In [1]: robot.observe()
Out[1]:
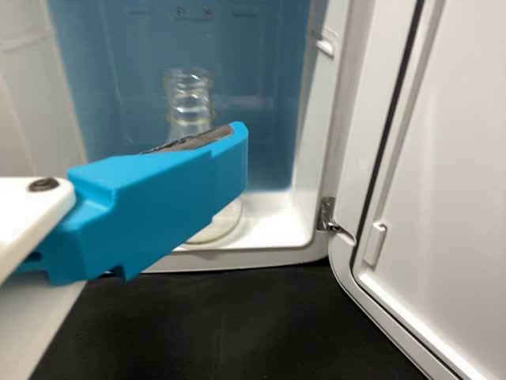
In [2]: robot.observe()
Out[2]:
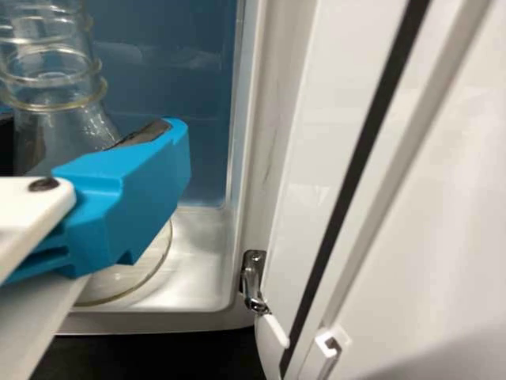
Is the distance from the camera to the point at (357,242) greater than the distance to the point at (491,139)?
yes
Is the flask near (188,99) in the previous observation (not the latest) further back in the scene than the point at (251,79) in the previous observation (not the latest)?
no
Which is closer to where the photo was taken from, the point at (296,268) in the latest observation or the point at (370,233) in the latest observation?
the point at (370,233) in the latest observation
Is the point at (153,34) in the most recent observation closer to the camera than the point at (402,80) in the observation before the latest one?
no
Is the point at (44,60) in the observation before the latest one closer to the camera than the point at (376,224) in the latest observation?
no
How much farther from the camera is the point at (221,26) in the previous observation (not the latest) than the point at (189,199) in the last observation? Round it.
14 centimeters
